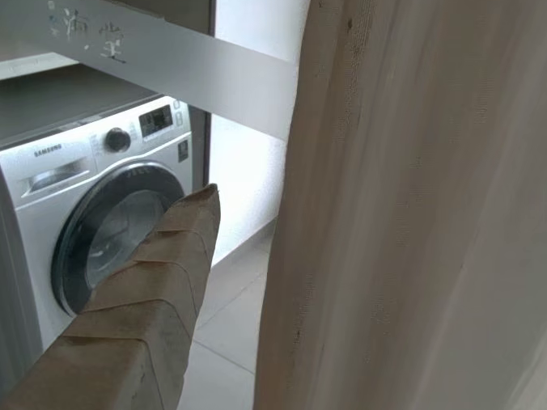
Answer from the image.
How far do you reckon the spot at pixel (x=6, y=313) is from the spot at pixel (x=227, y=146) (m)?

0.84 metres

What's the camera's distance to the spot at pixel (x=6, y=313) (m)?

1.31 metres

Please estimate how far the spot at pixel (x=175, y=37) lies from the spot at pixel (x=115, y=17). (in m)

0.08 metres

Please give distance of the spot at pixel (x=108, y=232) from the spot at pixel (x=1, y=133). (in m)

0.36 metres

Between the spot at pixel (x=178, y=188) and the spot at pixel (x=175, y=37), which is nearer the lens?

the spot at pixel (x=175, y=37)

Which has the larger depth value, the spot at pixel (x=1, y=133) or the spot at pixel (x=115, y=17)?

the spot at pixel (x=1, y=133)

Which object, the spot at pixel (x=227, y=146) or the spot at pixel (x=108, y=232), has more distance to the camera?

the spot at pixel (x=227, y=146)

